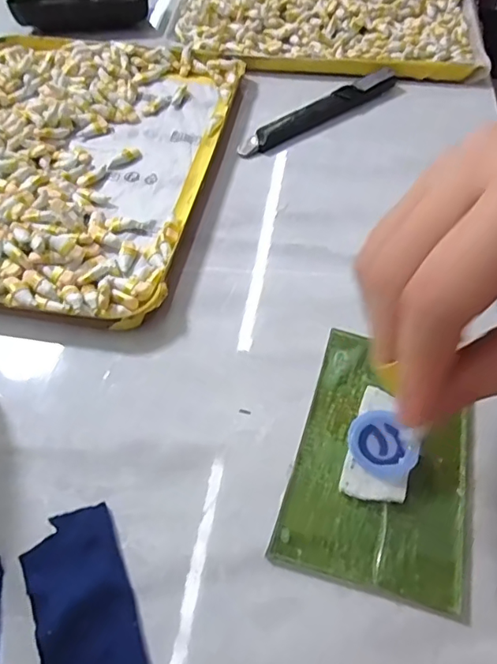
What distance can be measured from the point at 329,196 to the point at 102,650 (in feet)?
0.818

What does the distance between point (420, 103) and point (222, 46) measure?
15.0 cm

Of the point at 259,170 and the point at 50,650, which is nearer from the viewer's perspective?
the point at 50,650

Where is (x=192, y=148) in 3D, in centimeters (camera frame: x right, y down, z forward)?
(-3.5, -11.7, 32.0)

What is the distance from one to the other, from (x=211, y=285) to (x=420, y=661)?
0.181 meters

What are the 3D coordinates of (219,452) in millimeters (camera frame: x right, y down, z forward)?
(-12, 50, 212)

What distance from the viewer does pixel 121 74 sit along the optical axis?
360 millimetres

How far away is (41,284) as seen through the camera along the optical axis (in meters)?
0.248

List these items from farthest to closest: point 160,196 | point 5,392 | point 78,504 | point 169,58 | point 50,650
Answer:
point 169,58 > point 160,196 > point 5,392 > point 78,504 > point 50,650

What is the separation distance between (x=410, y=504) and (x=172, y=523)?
0.304 ft

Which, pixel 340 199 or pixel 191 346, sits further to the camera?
pixel 340 199

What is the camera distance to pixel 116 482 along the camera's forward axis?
0.679 feet

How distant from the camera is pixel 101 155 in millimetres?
319

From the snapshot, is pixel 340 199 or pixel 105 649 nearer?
pixel 105 649

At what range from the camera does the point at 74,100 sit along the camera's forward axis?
1.106ft

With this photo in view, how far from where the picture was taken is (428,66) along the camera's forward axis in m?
0.359

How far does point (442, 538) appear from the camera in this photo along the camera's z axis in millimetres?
189

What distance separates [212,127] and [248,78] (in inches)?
2.85

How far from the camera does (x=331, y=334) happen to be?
24.0 centimetres

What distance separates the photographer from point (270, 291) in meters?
0.262

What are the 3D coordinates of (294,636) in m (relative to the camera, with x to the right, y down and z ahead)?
(0.016, 0.105, 0.177)

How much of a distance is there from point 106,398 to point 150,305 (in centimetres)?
4.7

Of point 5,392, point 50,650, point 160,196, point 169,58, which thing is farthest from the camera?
point 169,58
